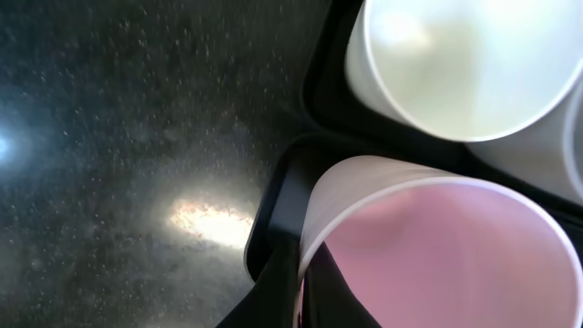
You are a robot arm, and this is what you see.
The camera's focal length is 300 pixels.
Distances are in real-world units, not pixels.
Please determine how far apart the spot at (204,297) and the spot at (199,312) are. Around 1.2 centimeters.
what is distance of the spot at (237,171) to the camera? Somewhere near 18.9 centimeters.
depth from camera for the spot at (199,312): Around 19.9 centimeters.
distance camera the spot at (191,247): Looks like 19.4 centimeters.
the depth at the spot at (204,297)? Close to 19.8 centimeters.
